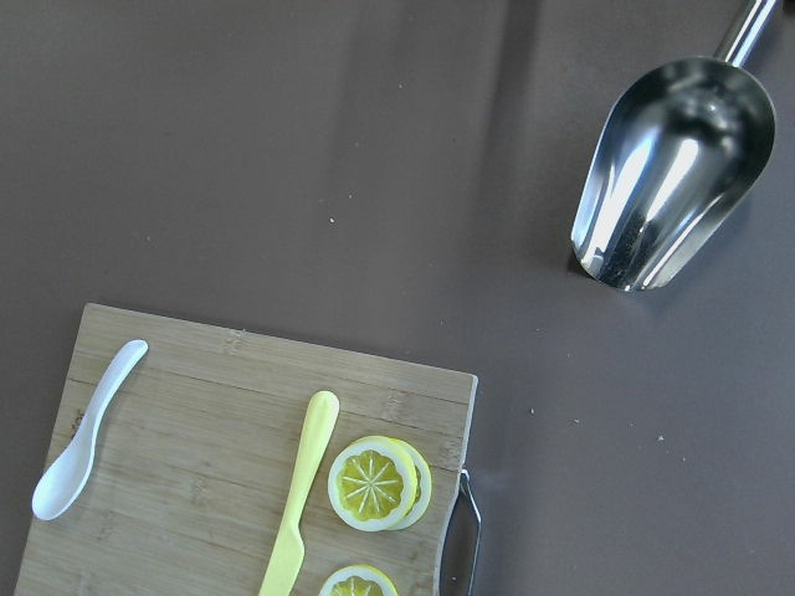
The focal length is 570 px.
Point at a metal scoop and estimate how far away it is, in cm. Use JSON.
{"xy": [666, 175], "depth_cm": 36.9}
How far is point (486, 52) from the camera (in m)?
0.441
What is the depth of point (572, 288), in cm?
39.6
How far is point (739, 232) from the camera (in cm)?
37.5
